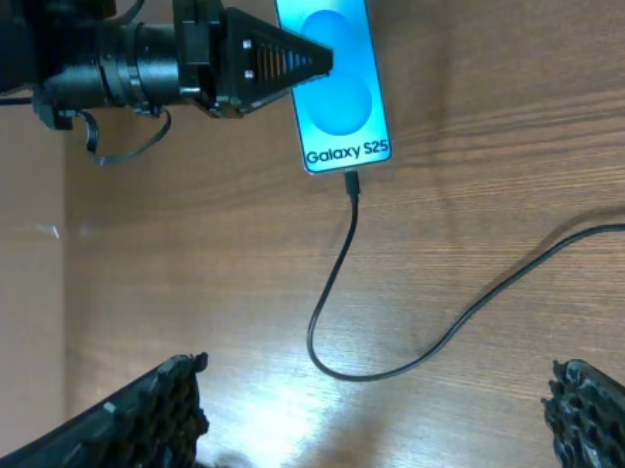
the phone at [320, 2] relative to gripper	Left 1.6 in, up 2.9 in, forward 12.2 in
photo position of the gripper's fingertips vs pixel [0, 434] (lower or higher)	Higher
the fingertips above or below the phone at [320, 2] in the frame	Below
